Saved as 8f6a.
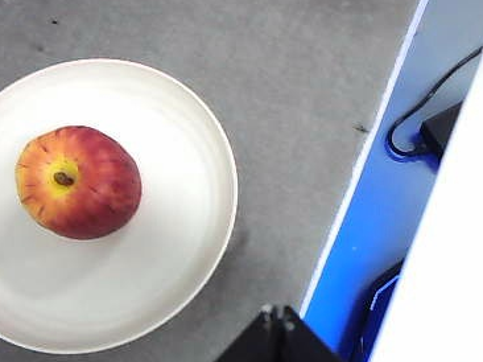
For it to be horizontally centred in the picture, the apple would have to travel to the right.
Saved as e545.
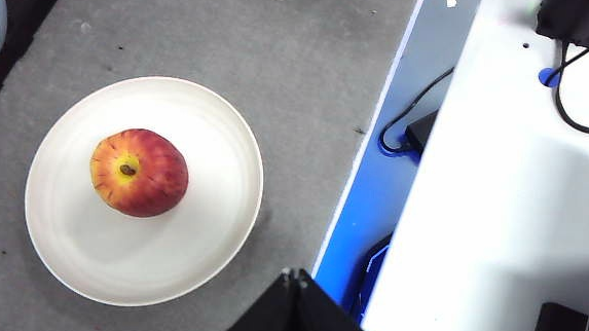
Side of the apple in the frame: left.
